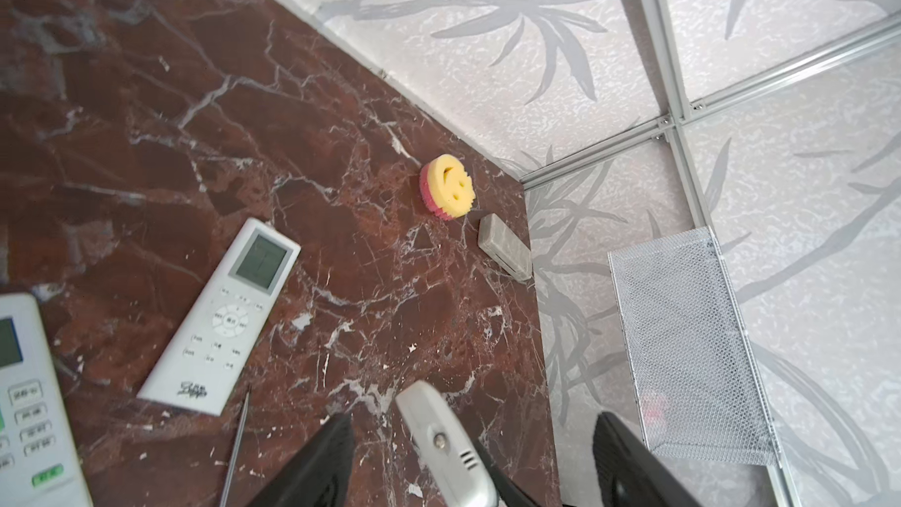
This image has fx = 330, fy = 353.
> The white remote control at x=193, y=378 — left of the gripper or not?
yes
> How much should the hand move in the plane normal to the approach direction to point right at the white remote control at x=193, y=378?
left 21.5 cm, down 11.6 cm
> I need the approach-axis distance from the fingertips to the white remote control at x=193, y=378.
~12.8 cm
